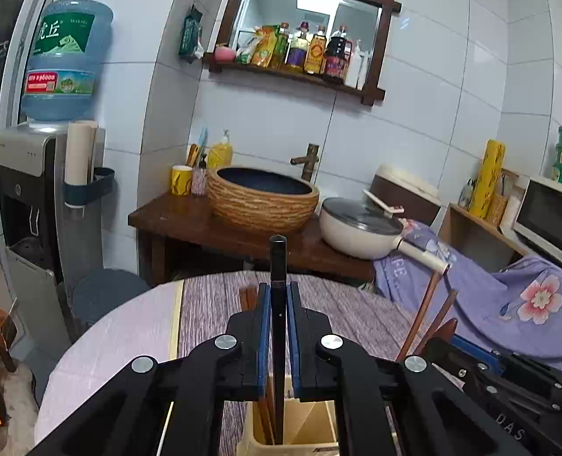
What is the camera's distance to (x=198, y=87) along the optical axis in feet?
3.347

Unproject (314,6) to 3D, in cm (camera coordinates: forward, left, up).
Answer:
(87.6, -14.9, 96.0)

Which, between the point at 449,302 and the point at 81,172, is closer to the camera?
the point at 449,302

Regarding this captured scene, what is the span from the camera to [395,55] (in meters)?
0.933

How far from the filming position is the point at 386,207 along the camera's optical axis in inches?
32.74

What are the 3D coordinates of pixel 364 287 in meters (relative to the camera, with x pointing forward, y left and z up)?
(0.797, -0.258, -0.184)

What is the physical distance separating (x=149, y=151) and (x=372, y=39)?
3.350 feet

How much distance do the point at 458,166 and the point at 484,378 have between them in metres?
1.311

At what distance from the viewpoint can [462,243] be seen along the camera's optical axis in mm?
1155

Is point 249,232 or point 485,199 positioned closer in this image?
point 249,232

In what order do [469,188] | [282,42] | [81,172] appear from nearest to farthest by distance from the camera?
[81,172]
[282,42]
[469,188]

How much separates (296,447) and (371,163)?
3.732ft

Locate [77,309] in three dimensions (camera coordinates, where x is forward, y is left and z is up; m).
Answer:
(0.638, 0.629, -0.260)

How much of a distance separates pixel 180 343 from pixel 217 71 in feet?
3.459

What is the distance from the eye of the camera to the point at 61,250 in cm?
62.6

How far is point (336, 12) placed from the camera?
0.881 meters

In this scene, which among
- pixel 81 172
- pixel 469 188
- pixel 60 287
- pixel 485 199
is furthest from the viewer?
pixel 469 188

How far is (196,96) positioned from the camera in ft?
3.417

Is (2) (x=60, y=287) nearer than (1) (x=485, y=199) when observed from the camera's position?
Yes

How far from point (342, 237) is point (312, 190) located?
8.19 inches

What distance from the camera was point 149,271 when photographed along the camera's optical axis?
96.0cm

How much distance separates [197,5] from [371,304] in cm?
112.2

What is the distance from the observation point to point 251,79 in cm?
101.4
